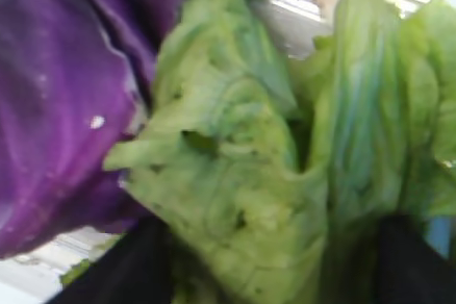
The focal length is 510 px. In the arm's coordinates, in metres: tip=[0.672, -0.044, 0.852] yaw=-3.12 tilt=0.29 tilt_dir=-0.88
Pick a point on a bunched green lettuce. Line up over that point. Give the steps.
Bunched green lettuce: pixel (282, 185)
Going straight down, the gripper lands at: (273, 258)
Offset right in the image ≈ 0.005 m
Offset up in the image ≈ 0.024 m
Image right, in the arm's axes = (cos(yaw), sin(yaw)) = (cos(-3.12), sin(-3.12)) = (-1.000, -0.022)
Image up, in the arm's axes = (-sin(yaw), cos(yaw)) = (0.022, -1.000)
Move = offset right * image right + offset up * image up = 0.005 * (-1.000, -0.022) + 0.024 * (0.022, -1.000) = (-0.004, -0.024) m
Goal = tip + move = (0.672, -0.044) + (-0.004, -0.024) = (0.668, -0.068) m
Distance to move = sqrt((-0.004)^2 + (-0.024)^2) = 0.024 m
Already lined up (within 0.02 m)? 0.024 >= 0.02, so no
